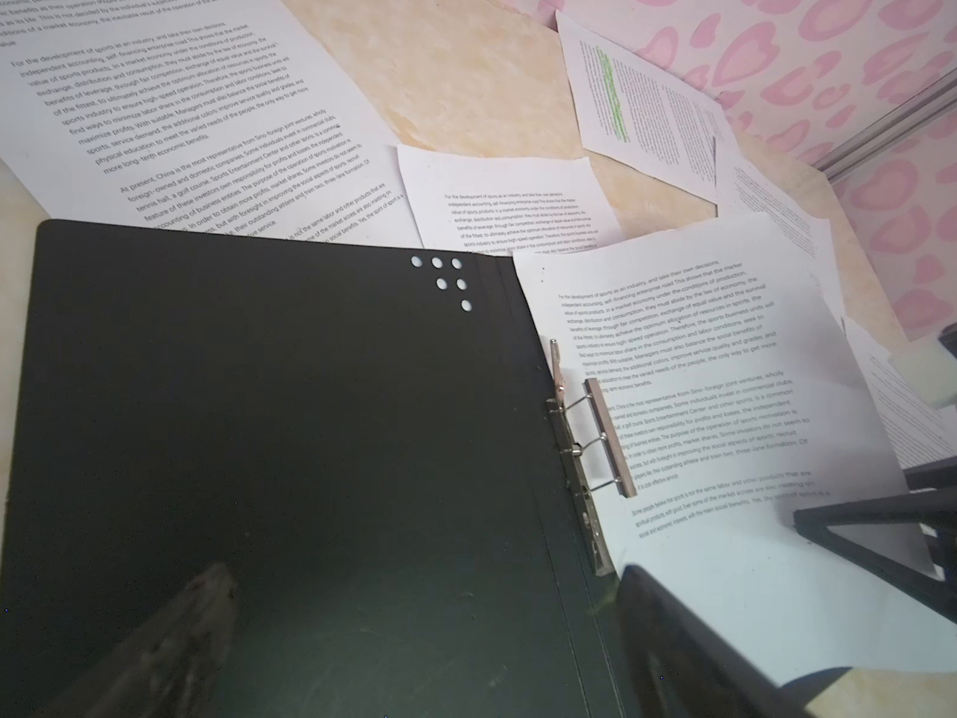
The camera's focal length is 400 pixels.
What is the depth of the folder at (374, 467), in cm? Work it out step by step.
Real size ≈ 26.9 cm
Edge pixels: (11, 469), (581, 467)
Size in the image = √((581 - 11)² + (469 - 467)²) = 570 px
Depth = focal length · real size / size in the image = 400 · 26.9 / 570 = 18.9 cm
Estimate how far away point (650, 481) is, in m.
0.269
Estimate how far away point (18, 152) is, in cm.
19.3
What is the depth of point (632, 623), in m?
0.088
